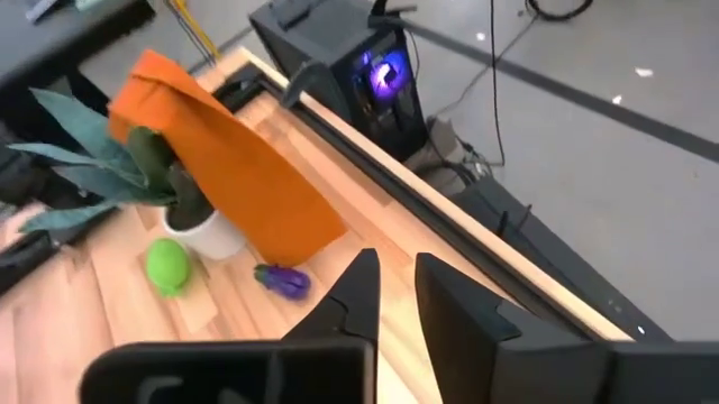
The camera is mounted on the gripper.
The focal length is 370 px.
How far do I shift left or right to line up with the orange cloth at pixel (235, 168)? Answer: left 13.1cm
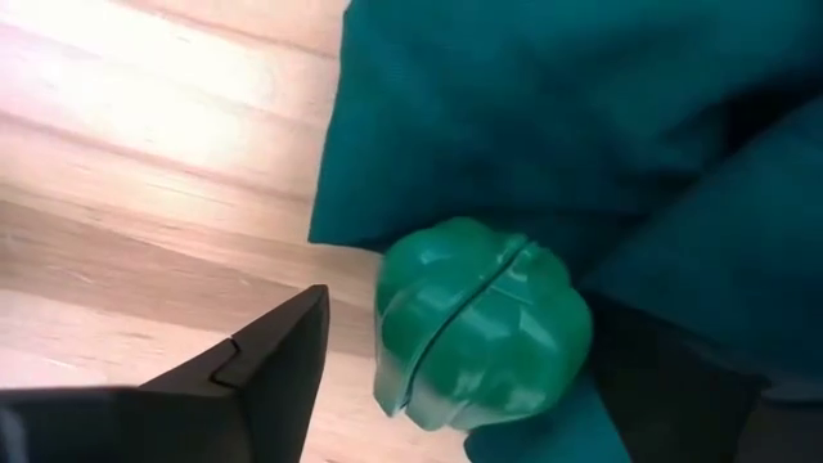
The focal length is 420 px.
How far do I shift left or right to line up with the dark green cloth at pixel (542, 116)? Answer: right 1.9cm
